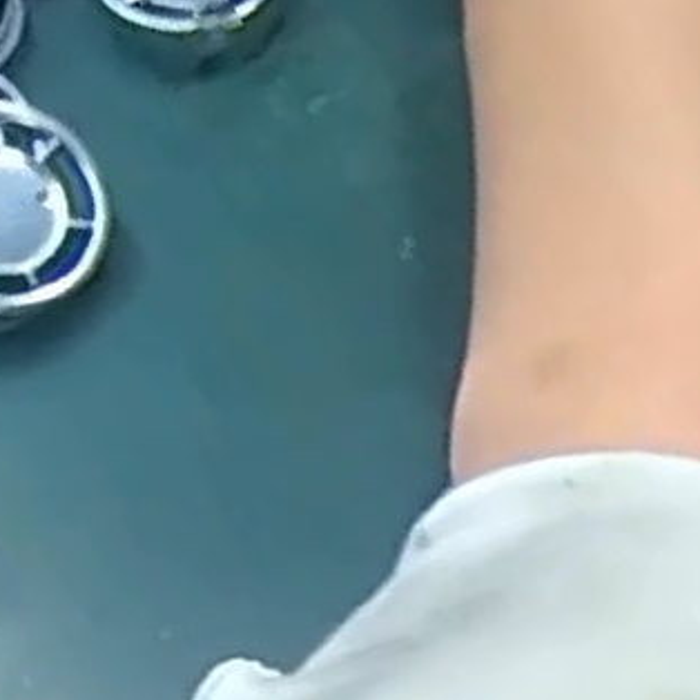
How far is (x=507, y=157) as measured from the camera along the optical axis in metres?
0.267

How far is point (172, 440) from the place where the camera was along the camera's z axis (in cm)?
32.2

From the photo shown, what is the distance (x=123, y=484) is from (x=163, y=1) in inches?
3.91

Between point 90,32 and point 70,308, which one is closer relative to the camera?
point 70,308

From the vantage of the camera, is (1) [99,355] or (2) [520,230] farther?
(1) [99,355]

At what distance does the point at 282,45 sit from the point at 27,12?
52mm

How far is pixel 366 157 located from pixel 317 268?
25mm

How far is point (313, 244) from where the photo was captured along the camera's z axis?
1.058ft

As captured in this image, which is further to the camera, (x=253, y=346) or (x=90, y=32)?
(x=90, y=32)

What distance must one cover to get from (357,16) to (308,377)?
7.9 centimetres

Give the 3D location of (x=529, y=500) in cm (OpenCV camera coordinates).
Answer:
(2.2, 1.8, 20.7)

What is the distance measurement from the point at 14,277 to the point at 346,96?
0.252 ft

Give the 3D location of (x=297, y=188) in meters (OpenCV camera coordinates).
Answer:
(-0.010, -0.031, 0.328)

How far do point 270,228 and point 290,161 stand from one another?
0.055 feet

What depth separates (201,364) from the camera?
1.048 ft

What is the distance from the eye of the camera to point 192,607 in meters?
0.334

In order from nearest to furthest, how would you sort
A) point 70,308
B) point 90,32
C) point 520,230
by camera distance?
1. point 520,230
2. point 70,308
3. point 90,32

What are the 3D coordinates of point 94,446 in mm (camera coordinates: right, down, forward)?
(-47, 18, 318)

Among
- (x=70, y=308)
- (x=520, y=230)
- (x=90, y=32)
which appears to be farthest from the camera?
(x=90, y=32)

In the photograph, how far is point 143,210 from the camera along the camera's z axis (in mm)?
320

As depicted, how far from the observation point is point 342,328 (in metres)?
0.321

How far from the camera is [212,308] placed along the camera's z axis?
318mm

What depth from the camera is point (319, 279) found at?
321 mm
